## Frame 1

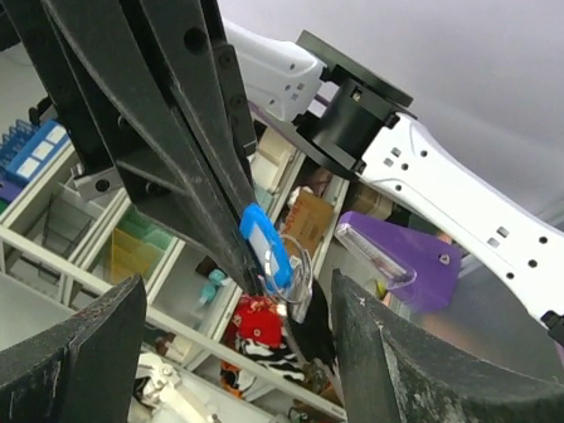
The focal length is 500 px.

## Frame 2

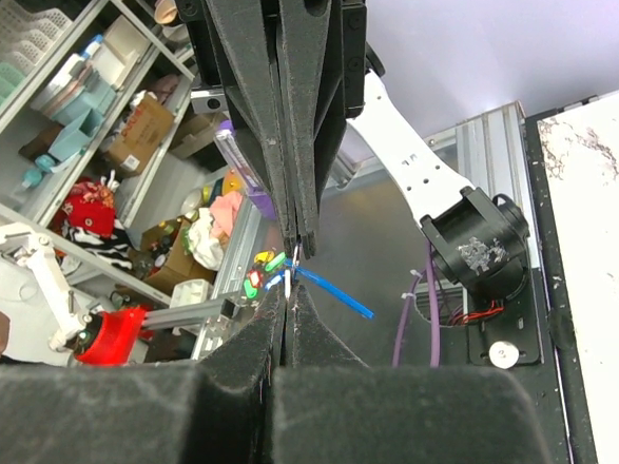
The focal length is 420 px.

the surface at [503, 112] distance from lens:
627 millimeters.
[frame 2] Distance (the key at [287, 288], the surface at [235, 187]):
2191 millimeters.
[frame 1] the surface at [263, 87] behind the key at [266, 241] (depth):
266 millimeters.
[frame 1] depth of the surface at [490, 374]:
77 millimeters.
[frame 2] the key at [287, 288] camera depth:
141 millimeters.
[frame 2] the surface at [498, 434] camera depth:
30 millimeters.
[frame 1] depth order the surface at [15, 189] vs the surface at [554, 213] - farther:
The surface at [15, 189].
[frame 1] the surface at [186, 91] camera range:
158 millimeters.
